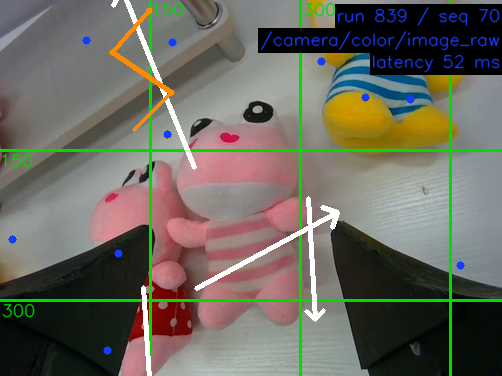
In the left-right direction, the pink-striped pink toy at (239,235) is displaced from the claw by 0.5 cm to the left.
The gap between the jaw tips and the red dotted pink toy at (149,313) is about 17.3 cm.
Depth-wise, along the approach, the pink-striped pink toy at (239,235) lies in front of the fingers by 5.3 cm.
